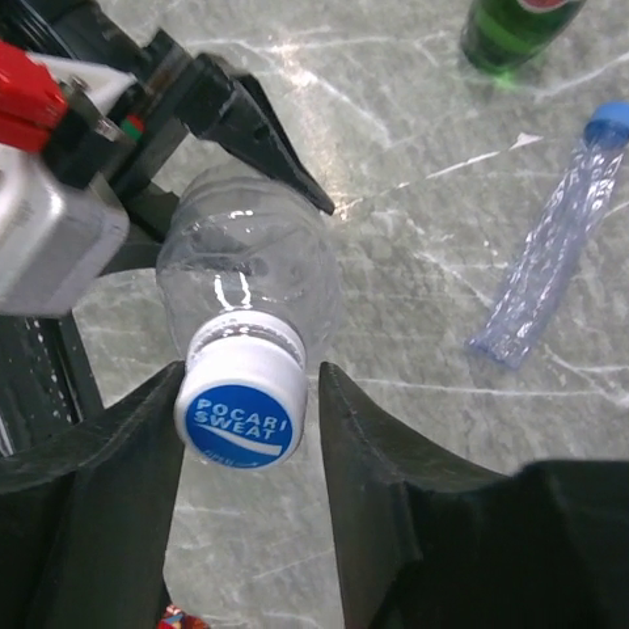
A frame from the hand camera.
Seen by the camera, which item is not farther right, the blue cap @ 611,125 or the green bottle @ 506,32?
The green bottle.

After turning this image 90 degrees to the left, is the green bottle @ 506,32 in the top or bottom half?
Top.

